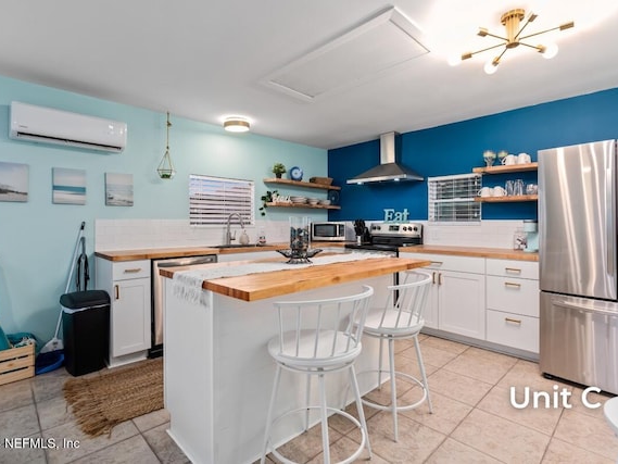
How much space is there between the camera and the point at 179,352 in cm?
181

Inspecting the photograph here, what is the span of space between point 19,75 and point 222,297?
9.34ft

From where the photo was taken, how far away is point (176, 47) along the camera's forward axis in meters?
2.33

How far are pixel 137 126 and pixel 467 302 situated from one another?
3.89 meters

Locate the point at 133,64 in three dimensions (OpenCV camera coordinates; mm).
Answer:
(-1364, -1296, 2580)

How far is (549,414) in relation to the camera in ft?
7.12

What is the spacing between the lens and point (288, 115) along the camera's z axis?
381 centimetres

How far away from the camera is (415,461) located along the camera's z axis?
173 centimetres

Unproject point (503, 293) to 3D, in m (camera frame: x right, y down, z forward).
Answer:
(1.81, 0.58, 3.12)

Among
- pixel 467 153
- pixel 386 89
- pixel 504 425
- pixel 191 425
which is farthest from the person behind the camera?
pixel 467 153

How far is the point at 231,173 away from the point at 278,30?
2.45 meters

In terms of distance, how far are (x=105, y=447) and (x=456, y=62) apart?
3306 millimetres

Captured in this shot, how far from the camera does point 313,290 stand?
1.99 m

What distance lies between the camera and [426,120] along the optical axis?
4062 millimetres

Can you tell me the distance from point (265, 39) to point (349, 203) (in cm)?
343

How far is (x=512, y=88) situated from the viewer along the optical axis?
3.10 meters

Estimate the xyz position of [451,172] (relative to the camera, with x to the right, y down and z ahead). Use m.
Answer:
(1.78, -0.75, 4.19)

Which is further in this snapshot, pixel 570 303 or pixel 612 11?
pixel 570 303

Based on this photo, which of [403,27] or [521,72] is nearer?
[403,27]

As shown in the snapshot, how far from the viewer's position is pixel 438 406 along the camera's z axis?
7.37ft

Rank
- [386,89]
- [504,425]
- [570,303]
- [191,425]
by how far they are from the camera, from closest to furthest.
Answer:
[191,425]
[504,425]
[570,303]
[386,89]

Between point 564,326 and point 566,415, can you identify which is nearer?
point 566,415

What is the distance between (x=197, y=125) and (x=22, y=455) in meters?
3.36
